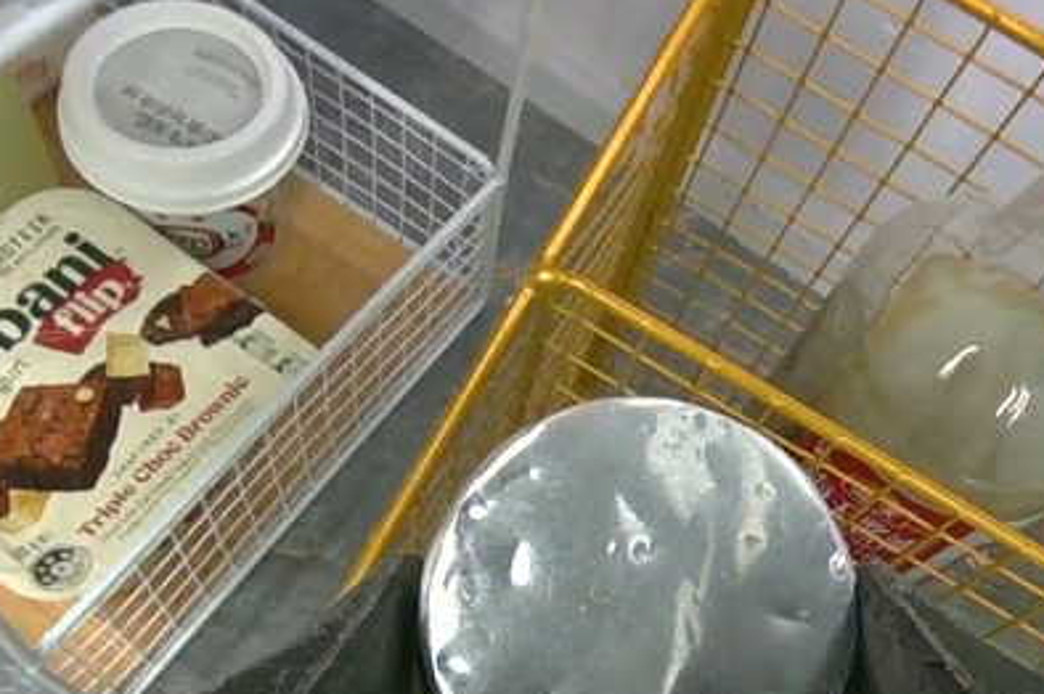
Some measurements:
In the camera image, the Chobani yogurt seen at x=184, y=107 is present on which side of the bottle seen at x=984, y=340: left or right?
Left
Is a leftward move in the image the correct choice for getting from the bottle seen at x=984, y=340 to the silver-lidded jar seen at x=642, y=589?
Yes
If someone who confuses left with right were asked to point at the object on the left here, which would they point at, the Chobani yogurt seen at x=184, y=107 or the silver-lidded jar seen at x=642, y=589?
The silver-lidded jar
